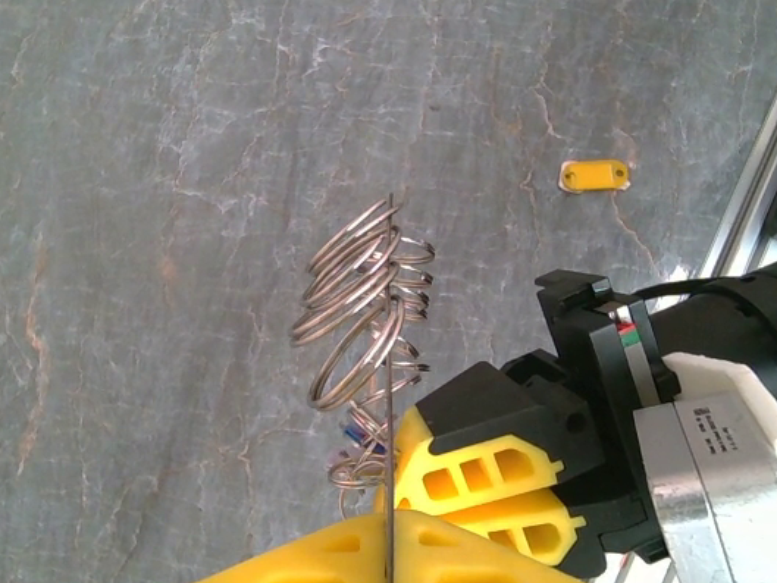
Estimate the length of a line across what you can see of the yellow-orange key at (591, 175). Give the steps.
Physical span ≈ 5.3 cm
Opposite edges: (558, 177), (628, 174)
Span in the image = √((628 − 558)² + (177 − 174)²) = 70 px
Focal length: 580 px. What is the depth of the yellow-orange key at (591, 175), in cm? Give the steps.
Distance = focal length × physical span ÷ span in the image = 580 × 5.3 ÷ 70 = 43.9 cm
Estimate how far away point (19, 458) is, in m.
0.426
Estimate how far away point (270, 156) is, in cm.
44.6
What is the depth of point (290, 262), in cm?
43.6
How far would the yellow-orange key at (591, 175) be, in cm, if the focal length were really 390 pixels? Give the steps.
Distance = focal length × physical span ÷ span in the image = 390 × 5.3 ÷ 70 = 29.5 cm
